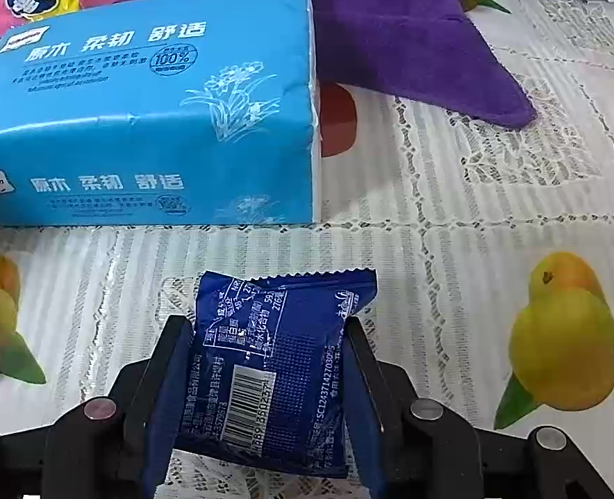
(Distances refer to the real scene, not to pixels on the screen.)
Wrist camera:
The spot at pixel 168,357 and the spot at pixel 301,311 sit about 4 cm from each other.
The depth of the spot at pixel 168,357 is 9 cm.
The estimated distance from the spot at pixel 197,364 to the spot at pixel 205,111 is 7 cm.
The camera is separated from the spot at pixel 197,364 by 11 cm.
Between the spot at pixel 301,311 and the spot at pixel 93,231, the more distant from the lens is the spot at pixel 93,231.
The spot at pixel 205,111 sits 12 cm from the camera.
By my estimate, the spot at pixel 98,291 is 15 cm from the camera.
